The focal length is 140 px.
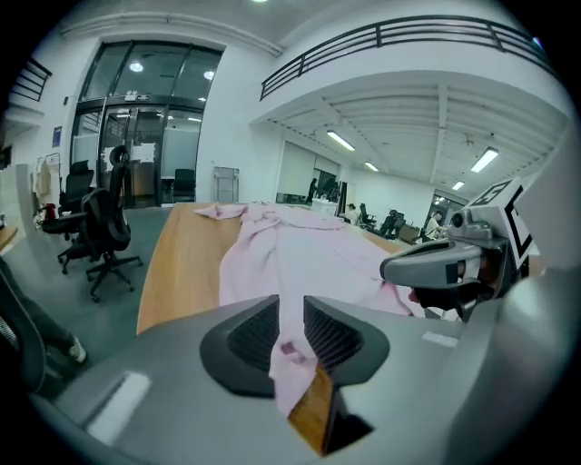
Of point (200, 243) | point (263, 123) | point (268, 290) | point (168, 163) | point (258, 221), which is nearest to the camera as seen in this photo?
point (268, 290)

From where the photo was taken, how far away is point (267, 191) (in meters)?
4.276

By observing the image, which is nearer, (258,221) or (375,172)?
(258,221)

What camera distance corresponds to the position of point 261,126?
3.345 m

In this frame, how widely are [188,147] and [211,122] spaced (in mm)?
870

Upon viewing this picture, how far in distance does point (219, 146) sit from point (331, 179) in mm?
4862

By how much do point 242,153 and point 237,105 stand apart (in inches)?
52.45

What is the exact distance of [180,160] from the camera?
2.737 metres

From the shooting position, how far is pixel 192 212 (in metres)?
0.537

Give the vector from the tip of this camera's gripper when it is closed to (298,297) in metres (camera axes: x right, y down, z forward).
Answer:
(0.008, 0.062, 0.110)

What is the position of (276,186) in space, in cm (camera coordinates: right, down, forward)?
(-42.1, -143.8, 443.7)

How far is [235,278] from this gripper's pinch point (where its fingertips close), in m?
0.155

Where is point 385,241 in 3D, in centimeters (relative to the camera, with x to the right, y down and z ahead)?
(52.5, 6.2, 65.8)

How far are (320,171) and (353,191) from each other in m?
2.232

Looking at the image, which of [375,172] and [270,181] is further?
[375,172]

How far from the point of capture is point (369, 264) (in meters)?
0.368

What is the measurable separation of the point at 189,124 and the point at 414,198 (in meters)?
8.066

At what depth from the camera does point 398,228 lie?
3.483 metres

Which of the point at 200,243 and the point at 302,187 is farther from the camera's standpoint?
the point at 302,187

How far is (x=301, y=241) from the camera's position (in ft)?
1.466

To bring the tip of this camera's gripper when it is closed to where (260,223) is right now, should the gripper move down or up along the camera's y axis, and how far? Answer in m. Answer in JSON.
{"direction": "up", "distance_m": 0.075}

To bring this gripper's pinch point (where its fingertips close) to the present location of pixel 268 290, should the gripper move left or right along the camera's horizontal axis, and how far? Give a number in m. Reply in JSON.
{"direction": "left", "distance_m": 0.044}

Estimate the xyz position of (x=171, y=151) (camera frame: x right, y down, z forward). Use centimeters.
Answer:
(-294.9, -196.9, 251.0)

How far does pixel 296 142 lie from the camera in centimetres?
421.1

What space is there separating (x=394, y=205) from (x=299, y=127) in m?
4.977

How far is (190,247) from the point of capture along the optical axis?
30.1cm

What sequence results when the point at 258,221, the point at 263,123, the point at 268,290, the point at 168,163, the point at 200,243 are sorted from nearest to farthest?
1. the point at 268,290
2. the point at 200,243
3. the point at 258,221
4. the point at 168,163
5. the point at 263,123
